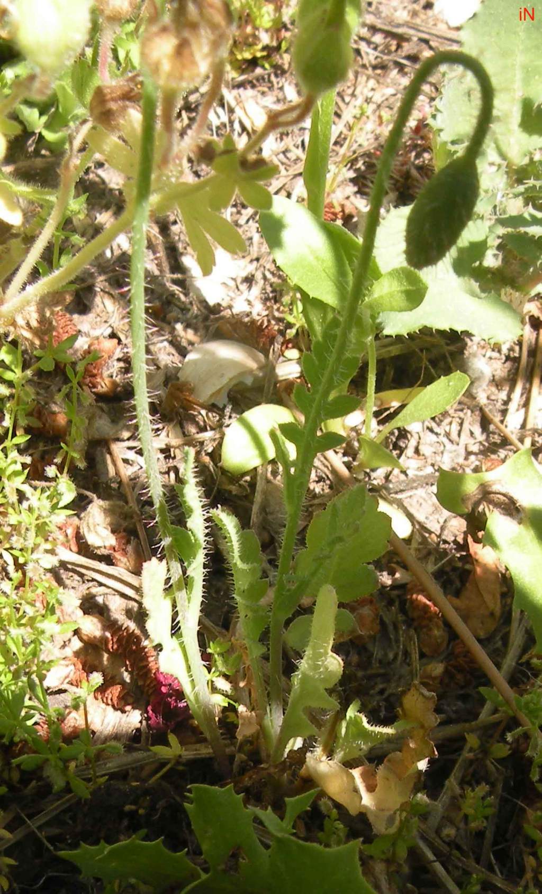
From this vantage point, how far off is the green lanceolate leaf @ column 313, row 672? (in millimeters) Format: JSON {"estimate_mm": 285}
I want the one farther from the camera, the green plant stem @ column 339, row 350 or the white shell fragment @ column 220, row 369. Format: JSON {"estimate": "white shell fragment"}
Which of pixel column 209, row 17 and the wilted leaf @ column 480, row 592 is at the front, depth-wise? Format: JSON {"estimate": "pixel column 209, row 17"}
